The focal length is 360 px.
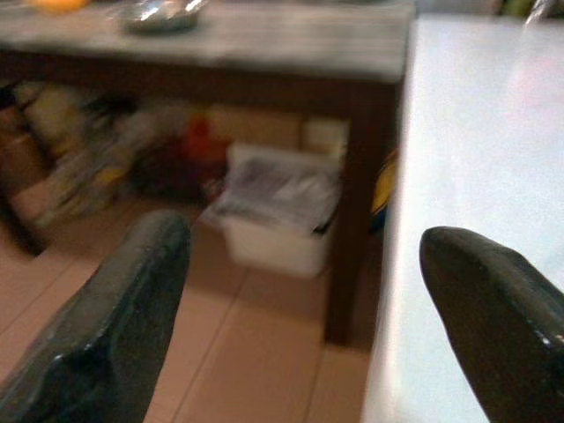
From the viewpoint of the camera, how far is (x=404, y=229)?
0.642 ft

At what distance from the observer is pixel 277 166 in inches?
40.35

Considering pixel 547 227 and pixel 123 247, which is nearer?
pixel 123 247

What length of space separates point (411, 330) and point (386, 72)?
1.153 ft

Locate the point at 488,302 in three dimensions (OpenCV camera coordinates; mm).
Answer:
(41, 18, 72)

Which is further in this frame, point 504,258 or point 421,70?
point 421,70

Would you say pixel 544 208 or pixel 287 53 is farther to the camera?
pixel 287 53

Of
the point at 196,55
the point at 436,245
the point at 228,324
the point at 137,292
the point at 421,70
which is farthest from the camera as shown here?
the point at 228,324

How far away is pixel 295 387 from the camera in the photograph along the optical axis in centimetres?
81.6

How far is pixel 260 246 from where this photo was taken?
1017 millimetres

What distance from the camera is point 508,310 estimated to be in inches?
2.62

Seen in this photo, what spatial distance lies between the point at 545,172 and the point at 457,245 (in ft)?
0.69

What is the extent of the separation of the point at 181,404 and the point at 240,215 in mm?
457

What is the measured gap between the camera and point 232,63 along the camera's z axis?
0.47 metres

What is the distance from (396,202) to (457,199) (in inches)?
1.41

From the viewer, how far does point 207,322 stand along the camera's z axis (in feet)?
3.08

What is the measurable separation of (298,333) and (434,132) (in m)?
0.73

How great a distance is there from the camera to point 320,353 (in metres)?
0.87

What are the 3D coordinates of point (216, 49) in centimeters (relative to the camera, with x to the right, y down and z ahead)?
(-9.1, -21.0, 46.5)

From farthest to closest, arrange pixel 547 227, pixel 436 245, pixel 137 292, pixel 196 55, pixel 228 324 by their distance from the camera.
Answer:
1. pixel 228 324
2. pixel 196 55
3. pixel 547 227
4. pixel 436 245
5. pixel 137 292

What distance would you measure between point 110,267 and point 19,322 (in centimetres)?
113.4

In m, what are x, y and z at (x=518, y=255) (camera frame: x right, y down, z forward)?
(0.050, 0.009, 0.077)

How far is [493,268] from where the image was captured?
0.241 ft
